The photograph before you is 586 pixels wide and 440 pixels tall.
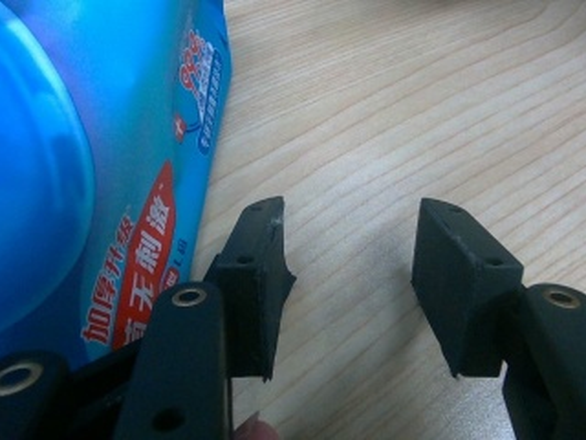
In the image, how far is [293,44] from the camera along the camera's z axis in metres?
0.16

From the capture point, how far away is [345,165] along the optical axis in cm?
12.8

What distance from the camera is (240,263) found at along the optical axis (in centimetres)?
7.5

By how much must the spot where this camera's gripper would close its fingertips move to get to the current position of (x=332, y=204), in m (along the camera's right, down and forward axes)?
(-0.004, -0.012, 0.008)

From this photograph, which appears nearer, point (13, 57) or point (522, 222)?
point (13, 57)

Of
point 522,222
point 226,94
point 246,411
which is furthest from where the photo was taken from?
point 226,94

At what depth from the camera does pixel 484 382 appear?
0.09 metres

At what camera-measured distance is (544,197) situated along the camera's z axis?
4.68 inches

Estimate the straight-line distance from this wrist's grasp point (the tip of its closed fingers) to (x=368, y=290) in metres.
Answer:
0.01

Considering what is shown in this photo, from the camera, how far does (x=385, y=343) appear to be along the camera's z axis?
99 millimetres

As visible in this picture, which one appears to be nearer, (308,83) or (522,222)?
(522,222)

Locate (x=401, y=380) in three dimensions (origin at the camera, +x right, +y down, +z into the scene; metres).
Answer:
(0.027, 0.039, 0.095)

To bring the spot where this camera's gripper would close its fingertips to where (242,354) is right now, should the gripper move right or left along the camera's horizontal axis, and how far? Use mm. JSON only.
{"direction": "left", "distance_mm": 26}

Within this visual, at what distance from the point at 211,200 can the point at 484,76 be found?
111 millimetres

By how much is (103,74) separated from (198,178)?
1.75 inches

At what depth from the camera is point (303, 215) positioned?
119 millimetres

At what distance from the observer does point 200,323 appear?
0.06 meters

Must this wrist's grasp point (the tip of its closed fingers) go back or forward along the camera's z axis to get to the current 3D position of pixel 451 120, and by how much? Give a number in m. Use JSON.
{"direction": "forward", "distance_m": 0.023}

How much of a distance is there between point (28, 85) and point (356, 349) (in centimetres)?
8.6

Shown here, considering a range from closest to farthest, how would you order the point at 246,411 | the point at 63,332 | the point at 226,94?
the point at 63,332
the point at 246,411
the point at 226,94

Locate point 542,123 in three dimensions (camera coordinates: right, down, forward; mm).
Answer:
(87, -34, 134)

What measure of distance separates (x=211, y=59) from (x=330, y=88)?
44 mm

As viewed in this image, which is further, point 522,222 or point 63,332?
point 522,222

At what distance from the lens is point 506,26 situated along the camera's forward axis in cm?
16.1

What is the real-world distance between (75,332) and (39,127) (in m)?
0.03

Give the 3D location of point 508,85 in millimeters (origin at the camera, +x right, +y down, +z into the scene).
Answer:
(80, -50, 143)

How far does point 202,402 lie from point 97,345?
2.8cm
